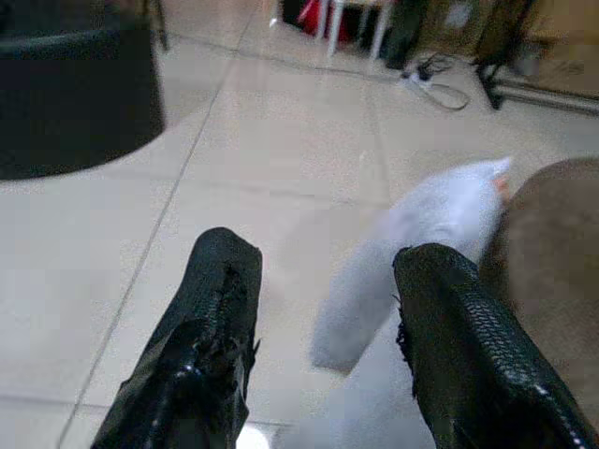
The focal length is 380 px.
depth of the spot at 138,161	41.2 inches.
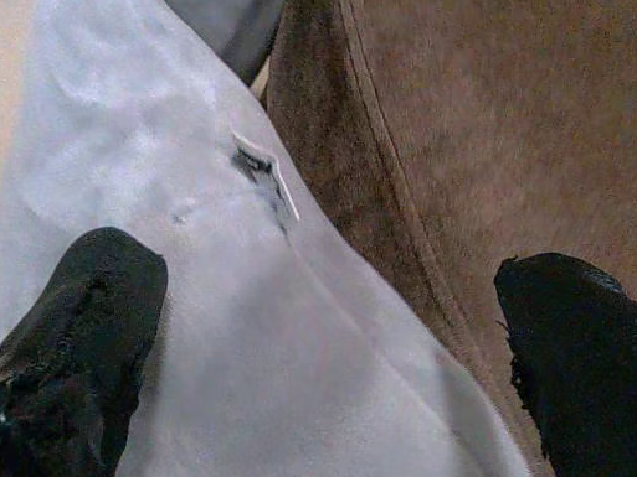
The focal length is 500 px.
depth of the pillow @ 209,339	4.3 inches.
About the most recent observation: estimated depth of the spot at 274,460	4.2 inches.
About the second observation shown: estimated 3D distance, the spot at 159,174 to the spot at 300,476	3.3 inches.
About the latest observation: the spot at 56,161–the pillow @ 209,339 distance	3.5 inches.
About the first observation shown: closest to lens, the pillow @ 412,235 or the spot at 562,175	The pillow @ 412,235.
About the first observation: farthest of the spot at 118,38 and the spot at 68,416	The spot at 118,38.
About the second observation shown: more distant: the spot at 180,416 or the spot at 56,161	The spot at 56,161.
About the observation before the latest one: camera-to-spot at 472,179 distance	20.4 inches.
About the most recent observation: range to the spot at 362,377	4.3 inches.
